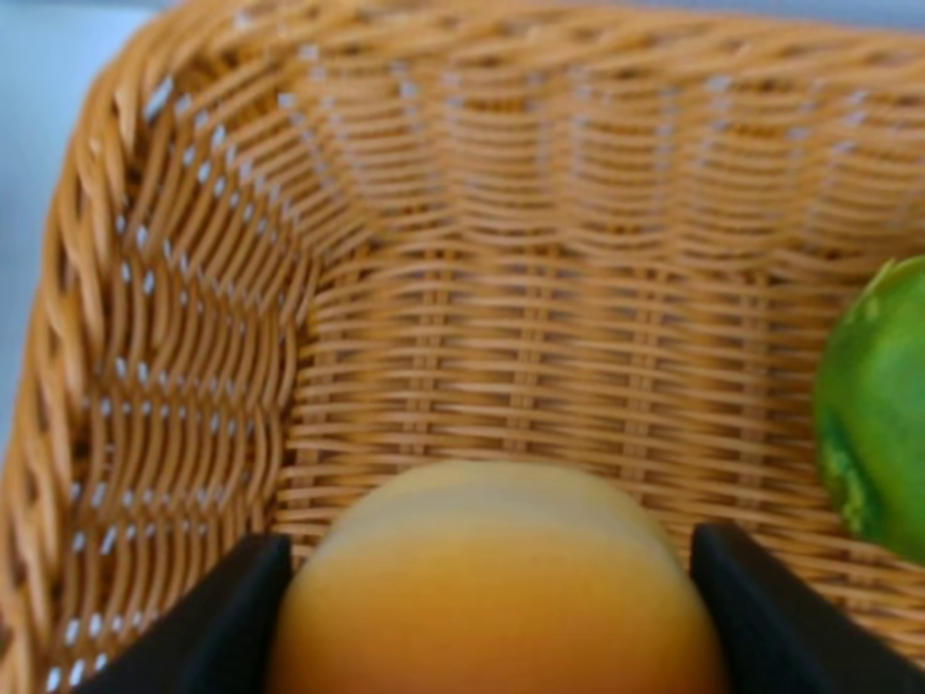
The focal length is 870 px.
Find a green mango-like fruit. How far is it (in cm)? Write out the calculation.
Pixel: (873, 411)
Edges: (870, 282), (870, 541)
Apparent size = 541 - 282 = 259 px
Physical size ≈ 4.8 cm
Depth = focal length · physical size / apparent size = 870 · 4.8 / 259 = 16.1 cm
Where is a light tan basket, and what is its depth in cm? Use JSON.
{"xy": [434, 333], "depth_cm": 20.3}
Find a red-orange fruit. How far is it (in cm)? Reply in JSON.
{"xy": [499, 579], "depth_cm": 9.8}
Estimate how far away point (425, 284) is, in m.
0.204
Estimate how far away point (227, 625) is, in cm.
9.9
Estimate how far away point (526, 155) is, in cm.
18.0
